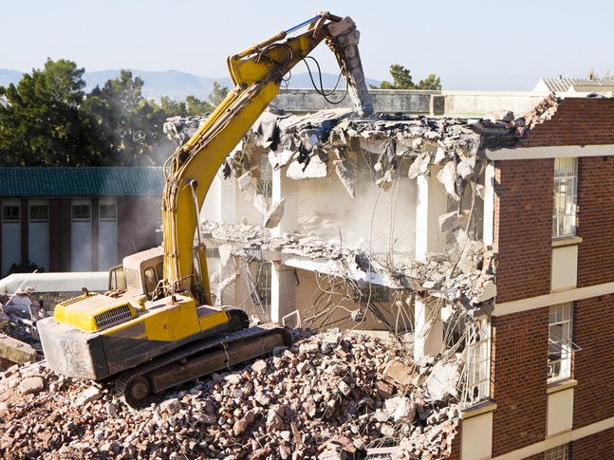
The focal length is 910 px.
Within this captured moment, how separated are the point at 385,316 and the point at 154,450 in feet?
30.6

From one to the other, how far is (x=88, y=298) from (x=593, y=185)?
9456 mm

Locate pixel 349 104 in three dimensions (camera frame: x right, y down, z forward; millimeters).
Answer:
(1314, -3856, 28028)

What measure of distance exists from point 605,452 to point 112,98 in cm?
3527

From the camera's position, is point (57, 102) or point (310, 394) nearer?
point (310, 394)

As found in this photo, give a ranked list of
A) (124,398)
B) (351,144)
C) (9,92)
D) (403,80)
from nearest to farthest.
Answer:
(124,398), (351,144), (9,92), (403,80)

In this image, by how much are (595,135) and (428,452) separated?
6.52 m

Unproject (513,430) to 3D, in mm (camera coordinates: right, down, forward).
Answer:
(3669, 3551, 16174)

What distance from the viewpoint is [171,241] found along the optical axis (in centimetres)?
1620

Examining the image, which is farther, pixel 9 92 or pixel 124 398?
pixel 9 92

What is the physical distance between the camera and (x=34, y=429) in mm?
14922

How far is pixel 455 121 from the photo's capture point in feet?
52.9

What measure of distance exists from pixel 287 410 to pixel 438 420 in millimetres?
2591

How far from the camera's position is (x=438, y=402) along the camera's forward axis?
15.8m

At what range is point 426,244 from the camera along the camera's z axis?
17.3 metres

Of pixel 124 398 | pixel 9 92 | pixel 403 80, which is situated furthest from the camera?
pixel 403 80

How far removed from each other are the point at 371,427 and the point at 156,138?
3487 centimetres

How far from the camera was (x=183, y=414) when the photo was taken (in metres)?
14.9

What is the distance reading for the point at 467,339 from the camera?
1580cm

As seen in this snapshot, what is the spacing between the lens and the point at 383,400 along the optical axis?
1612cm

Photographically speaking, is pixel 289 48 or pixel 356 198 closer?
pixel 289 48

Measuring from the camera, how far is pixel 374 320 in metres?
22.7

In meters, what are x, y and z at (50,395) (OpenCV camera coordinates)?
(-4.64, 3.01, 16.43)
